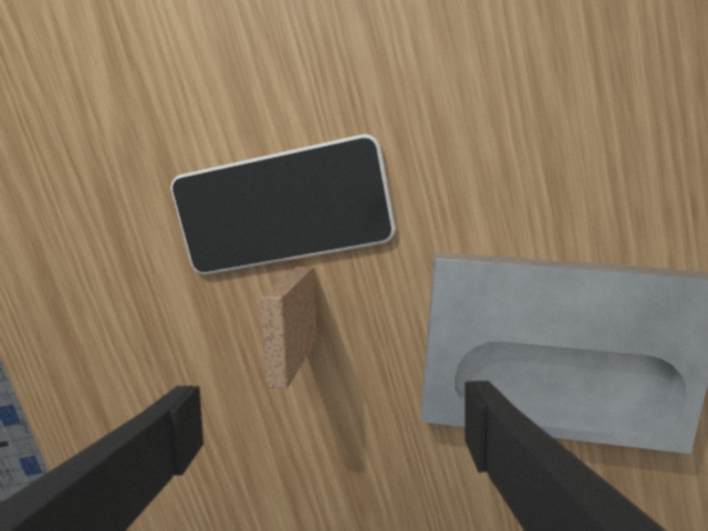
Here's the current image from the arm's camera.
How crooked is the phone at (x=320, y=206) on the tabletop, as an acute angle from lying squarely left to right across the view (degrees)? 12 degrees
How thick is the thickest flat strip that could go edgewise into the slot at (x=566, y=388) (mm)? 55 mm
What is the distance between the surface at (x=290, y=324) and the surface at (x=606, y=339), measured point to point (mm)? 191 mm
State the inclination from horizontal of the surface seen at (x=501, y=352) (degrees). 0 degrees
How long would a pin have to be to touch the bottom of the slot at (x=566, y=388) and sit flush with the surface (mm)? 16 mm
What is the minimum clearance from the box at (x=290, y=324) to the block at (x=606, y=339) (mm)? 77 mm
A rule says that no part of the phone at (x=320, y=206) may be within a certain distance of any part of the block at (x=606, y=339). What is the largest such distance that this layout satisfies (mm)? 29 mm
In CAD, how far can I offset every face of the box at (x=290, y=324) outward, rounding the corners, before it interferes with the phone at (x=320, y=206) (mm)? 6 mm
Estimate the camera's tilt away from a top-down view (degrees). 15 degrees
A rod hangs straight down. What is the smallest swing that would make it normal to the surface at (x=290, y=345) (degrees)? 89 degrees
